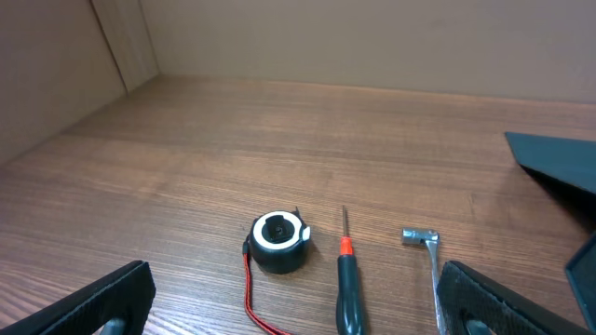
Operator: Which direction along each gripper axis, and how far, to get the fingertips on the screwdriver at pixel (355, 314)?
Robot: Right by 4.2 cm, then down by 12.4 cm, then forward by 8.2 cm
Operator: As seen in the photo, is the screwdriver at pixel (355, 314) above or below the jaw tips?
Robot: Below
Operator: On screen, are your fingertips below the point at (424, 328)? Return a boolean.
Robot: False
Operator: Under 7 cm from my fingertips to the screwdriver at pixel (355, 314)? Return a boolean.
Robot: False
